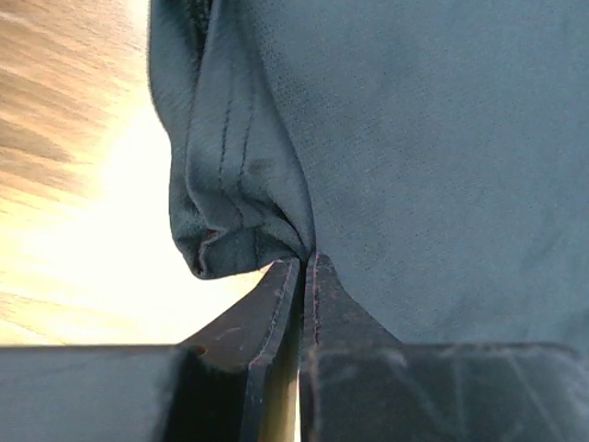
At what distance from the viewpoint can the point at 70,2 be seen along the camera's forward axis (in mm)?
157

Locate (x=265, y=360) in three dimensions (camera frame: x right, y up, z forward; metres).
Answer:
(-0.004, -0.020, 0.069)

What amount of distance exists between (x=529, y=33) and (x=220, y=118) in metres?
0.112

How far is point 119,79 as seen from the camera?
0.165 m

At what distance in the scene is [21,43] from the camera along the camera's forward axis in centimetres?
16.2

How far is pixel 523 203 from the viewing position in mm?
176

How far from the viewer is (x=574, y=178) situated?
0.173m

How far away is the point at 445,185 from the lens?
0.175 meters

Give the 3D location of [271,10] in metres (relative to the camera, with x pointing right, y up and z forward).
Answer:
(-0.008, 0.071, 0.155)

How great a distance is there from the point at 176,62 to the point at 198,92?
13mm

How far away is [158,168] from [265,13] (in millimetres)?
68

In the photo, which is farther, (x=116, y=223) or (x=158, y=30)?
(x=116, y=223)

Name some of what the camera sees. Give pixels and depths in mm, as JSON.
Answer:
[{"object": "bunched hem", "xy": [233, 206], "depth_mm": 164}]

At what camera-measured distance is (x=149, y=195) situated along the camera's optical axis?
0.180 meters

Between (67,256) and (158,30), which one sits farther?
(67,256)

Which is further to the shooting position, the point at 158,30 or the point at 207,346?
the point at 158,30

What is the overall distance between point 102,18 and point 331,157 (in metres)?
0.092

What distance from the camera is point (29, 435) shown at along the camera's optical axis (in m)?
0.032
